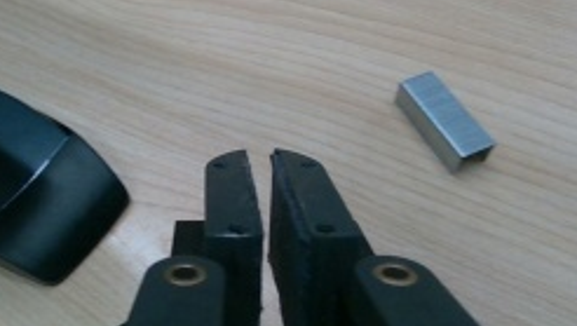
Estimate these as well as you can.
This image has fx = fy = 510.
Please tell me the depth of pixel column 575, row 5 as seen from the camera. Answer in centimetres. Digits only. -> 21.8
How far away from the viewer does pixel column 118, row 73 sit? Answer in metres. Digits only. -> 0.195
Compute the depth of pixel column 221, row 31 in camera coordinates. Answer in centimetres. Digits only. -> 20.9
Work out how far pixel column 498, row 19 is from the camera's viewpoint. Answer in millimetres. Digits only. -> 213
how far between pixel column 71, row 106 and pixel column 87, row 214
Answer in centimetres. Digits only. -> 5.5
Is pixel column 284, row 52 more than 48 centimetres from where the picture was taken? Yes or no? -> no
